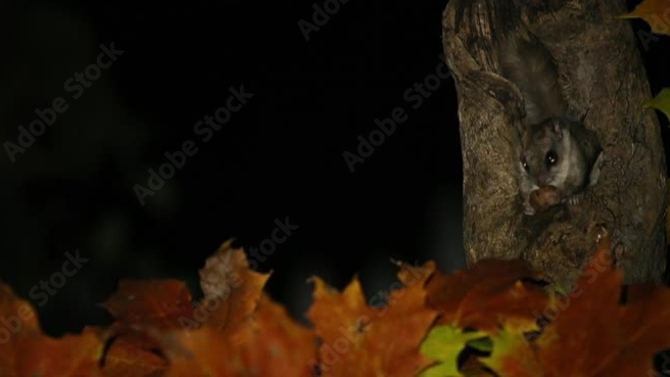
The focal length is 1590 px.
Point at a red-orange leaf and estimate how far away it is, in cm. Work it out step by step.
Location: (488, 296)
Edge pixels: (427, 295), (548, 297)
Size in pixels = √((548 - 427)² + (297 - 295)²) = 121 px
True size ≈ 6.2 cm
Depth = focal length × true size / size in pixels = 1590 × 6.2 / 121 = 81.5 cm
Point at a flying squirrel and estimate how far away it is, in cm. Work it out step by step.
Location: (546, 131)
Edge pixels: (524, 39), (567, 202)
Size in pixels = √((567 - 524)² + (202 - 39)²) = 169 px
True size ≈ 10.6 cm
Depth = focal length × true size / size in pixels = 1590 × 10.6 / 169 = 99.7 cm
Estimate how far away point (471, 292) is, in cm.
81.2
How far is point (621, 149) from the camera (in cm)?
99.2
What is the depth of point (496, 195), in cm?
101.4
